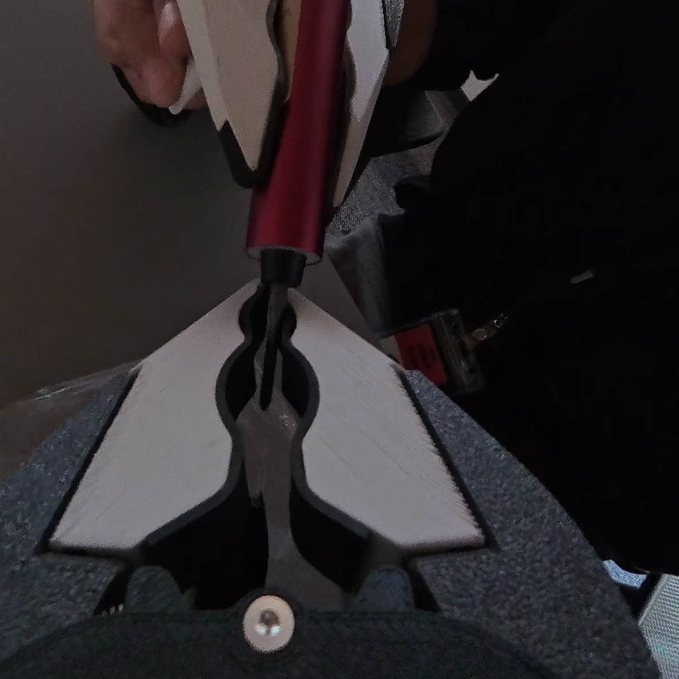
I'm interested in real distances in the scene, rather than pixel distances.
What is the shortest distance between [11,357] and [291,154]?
157 mm

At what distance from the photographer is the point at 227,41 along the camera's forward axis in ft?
0.346

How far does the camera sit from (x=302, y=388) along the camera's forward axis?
10.4 cm

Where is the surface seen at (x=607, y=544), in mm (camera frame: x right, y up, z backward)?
(205, -161, -403)

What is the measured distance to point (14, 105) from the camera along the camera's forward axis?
213 millimetres

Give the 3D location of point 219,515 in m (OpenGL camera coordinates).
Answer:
(-0.019, -0.026, -0.067)

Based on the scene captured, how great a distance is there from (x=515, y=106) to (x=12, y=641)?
40.0 cm

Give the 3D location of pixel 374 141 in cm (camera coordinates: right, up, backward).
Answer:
(2.6, 18.4, -42.7)

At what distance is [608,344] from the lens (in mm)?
333

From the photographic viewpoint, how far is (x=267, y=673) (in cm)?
4.8

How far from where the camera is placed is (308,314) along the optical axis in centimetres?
11.5

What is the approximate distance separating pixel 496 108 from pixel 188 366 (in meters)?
0.361

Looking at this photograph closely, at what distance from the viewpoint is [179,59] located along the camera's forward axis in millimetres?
132

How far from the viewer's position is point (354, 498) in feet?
0.235

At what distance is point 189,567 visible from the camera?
6.8 cm
